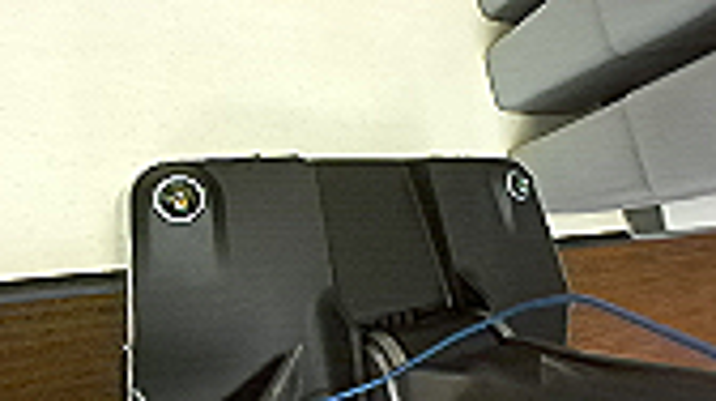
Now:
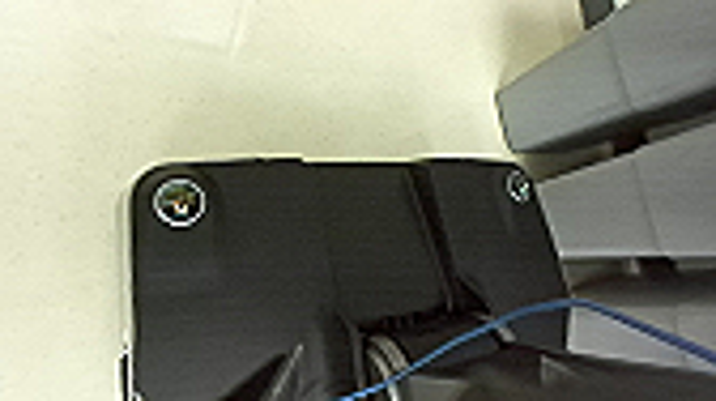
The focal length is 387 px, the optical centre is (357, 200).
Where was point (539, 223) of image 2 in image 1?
[539, 222]
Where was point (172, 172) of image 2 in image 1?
[172, 169]
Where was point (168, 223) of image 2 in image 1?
[168, 219]
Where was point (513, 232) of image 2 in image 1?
[512, 230]
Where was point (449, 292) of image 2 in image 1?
[448, 288]
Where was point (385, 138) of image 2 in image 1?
[385, 136]
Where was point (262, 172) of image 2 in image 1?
[262, 171]
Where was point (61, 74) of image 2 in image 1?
[61, 71]
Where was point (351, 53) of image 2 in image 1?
[351, 50]
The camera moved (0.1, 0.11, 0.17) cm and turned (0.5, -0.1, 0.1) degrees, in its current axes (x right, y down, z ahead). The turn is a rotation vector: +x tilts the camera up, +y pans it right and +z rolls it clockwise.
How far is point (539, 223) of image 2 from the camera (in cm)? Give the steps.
Match in image 1: (539, 222)
Lens distortion: small
With the camera's turn undone = (539, 222) rotated by (-0.5, 0.1, -0.1) degrees = (540, 225)
Shift in y = 225 - 223 = 2 px, too small to triangulate
Depth by eye ~ 68.1 cm
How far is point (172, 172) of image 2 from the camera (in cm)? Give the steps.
Match in image 1: (172, 169)
Lens distortion: small
With the camera's turn undone = (172, 169) rotated by (-0.5, 0.1, -0.1) degrees = (173, 173)
Shift in x = 173 - 172 = 1 px, too small to triangulate
Depth by eye ~ 45.3 cm
